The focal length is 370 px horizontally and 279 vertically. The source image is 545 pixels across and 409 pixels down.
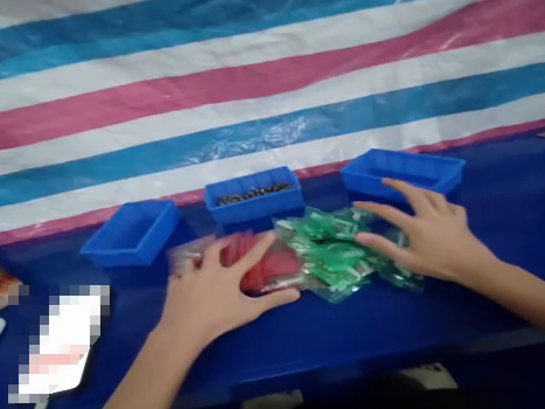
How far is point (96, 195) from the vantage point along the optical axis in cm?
67.1

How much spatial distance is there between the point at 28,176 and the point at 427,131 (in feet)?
2.28

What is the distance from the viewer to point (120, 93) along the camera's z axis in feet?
1.83

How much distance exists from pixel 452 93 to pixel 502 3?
6.34 inches

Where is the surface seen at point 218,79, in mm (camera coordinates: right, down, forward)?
(-83, -253, 550)

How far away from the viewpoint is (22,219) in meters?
0.67

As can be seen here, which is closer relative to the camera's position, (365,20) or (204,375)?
(204,375)

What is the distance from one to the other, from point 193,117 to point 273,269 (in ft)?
1.21

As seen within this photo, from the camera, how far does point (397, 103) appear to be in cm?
60.3

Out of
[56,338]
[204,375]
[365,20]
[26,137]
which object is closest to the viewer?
[204,375]

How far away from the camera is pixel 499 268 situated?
0.35m

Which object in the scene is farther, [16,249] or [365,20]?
[16,249]

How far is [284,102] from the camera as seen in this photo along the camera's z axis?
2.015 ft

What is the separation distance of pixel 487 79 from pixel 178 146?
528mm

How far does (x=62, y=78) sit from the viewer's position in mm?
523

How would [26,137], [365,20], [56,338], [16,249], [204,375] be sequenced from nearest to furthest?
[204,375] → [56,338] → [365,20] → [26,137] → [16,249]

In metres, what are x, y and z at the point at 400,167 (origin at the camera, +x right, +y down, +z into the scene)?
(0.201, -0.078, 0.584)

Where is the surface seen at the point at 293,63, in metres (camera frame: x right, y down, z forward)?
(0.030, -0.272, 0.525)

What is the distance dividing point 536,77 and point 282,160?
43.5 cm

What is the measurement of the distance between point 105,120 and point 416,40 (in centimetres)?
51.6

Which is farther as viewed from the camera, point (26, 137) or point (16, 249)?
point (16, 249)

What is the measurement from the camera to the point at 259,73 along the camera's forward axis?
53.9 centimetres

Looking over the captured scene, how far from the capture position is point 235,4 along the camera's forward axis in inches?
18.01
